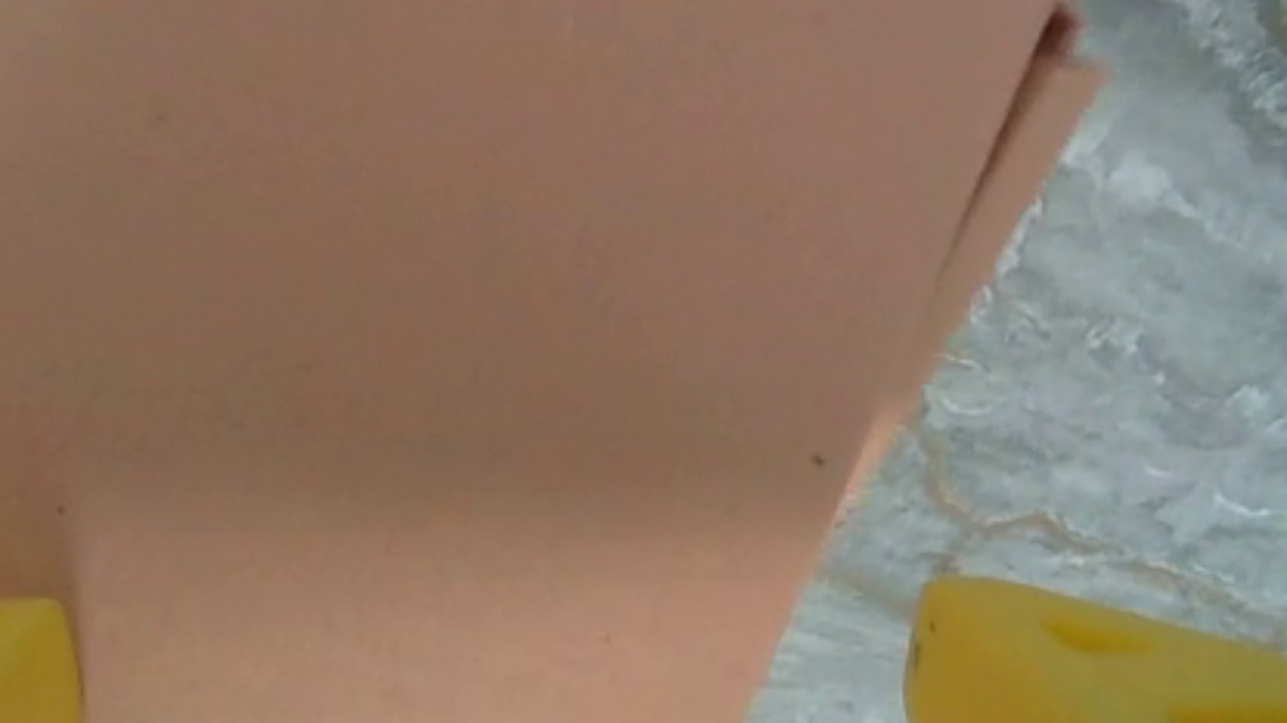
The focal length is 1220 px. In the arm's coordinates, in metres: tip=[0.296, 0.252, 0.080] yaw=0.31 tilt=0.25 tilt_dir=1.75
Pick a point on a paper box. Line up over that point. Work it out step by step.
Paper box: pixel (159, 122)
Spot straight below the gripper: (485, 561)
Offset right in the picture ≈ -0.026 m
Offset up in the picture ≈ 0.040 m
Picture right, in the arm's axes = (cos(yaw), sin(yaw)) = (cos(0.31), sin(0.31)) = (0.952, 0.305)
Picture up, in the arm's axes = (-sin(yaw), cos(yaw)) = (-0.305, 0.952)
Move = offset right × picture right + offset up × picture up = -0.026 × (0.952, 0.305) + 0.040 × (-0.305, 0.952) = (-0.037, 0.030) m
New position = tip + move = (0.296, 0.252) + (-0.037, 0.030) = (0.259, 0.282) m
Length of the move = √((-0.037)² + 0.030²) = 0.048 m
Already lined up (within 0.02 m)? 0.048 ≥ 0.02, so no
